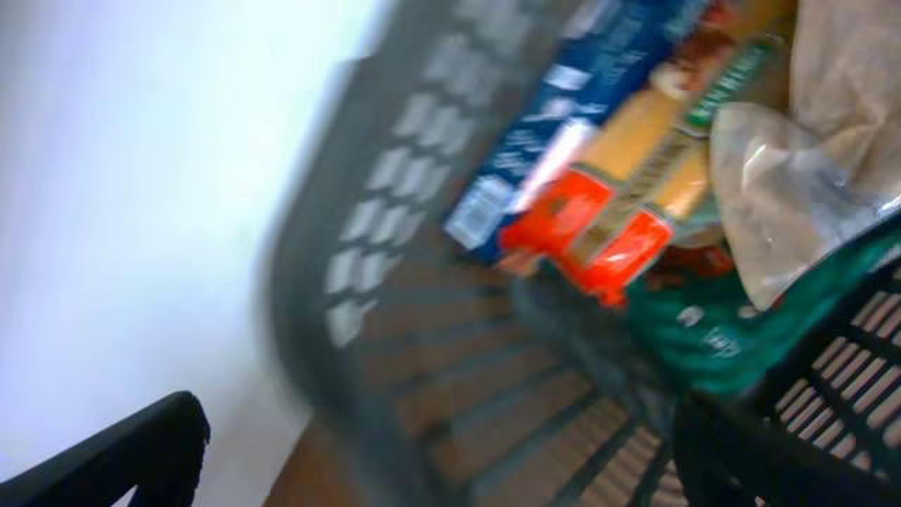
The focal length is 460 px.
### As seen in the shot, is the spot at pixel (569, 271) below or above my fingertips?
above

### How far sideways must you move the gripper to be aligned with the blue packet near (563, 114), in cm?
7.6 cm to the right

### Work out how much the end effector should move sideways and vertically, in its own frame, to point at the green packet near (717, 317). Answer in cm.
17.2 cm to the right; 9.4 cm down

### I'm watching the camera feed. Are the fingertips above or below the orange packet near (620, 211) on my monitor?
below

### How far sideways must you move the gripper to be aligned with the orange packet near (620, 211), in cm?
10.0 cm to the right

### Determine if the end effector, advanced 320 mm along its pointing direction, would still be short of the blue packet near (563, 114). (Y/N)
N

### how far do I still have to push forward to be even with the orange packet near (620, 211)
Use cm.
18.3 cm

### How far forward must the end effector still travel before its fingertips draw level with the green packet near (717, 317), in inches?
6.9 in

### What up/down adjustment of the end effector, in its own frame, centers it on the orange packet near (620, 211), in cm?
2.4 cm down

